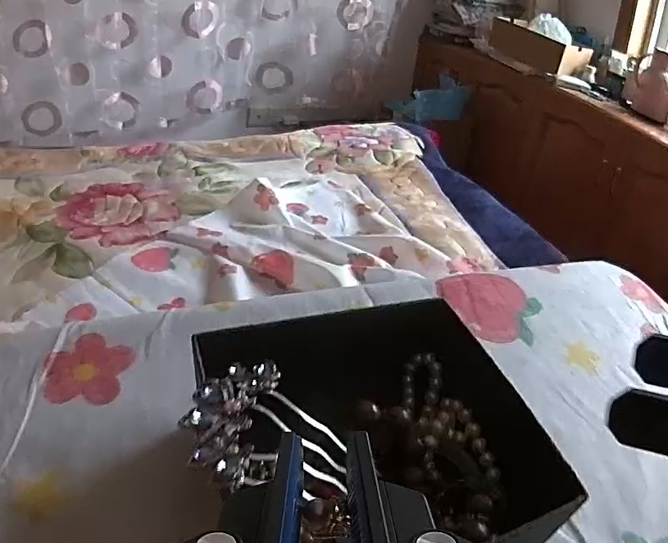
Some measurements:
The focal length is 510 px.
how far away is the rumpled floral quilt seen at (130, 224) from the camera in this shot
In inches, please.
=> 35.4 in
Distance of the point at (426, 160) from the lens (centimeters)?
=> 127.4 cm
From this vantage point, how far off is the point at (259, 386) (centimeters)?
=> 18.6 cm
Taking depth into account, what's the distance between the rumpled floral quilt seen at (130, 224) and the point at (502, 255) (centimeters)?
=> 72.9 cm
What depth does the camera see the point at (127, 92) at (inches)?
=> 68.3 in
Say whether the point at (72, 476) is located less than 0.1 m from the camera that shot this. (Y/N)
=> N
